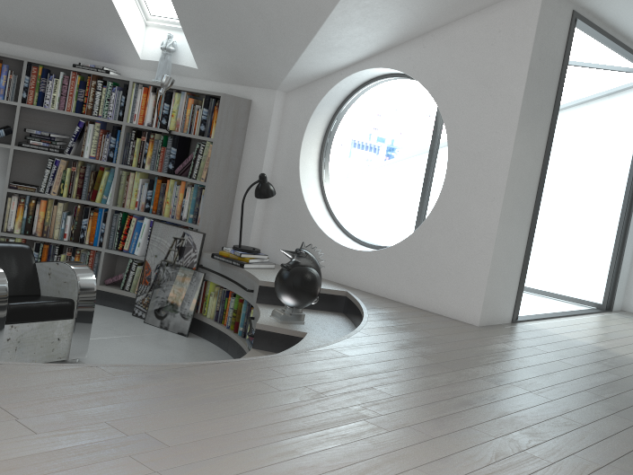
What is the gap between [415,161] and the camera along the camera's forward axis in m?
26.0

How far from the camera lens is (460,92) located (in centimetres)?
580

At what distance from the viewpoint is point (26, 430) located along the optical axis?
2.55 m

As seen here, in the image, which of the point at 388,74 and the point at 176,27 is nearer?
the point at 388,74

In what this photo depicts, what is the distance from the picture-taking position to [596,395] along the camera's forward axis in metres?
4.23

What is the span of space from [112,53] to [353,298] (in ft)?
10.8

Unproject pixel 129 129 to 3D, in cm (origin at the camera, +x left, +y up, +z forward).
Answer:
(168, 98, 726)

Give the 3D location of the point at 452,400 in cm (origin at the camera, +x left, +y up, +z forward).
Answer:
(-63, -75, 367)

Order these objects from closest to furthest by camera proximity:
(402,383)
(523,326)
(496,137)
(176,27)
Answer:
(402,383), (496,137), (523,326), (176,27)

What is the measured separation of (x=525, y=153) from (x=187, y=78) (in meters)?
3.29

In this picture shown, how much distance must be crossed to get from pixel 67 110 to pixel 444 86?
11.2 feet

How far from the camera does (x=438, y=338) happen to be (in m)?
4.99

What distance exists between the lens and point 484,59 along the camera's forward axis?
568cm

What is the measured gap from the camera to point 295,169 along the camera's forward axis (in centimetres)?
683

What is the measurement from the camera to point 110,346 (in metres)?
6.10

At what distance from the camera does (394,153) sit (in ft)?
120

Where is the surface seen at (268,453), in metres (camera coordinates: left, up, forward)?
(0.16, -0.72, 2.69)

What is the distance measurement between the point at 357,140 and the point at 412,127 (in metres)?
2.61

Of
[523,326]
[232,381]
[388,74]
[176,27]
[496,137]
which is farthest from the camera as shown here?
[176,27]

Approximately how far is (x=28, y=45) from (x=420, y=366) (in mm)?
5035

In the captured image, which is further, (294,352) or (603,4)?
(603,4)

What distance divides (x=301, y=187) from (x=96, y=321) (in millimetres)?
2026

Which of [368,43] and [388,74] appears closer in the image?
[368,43]
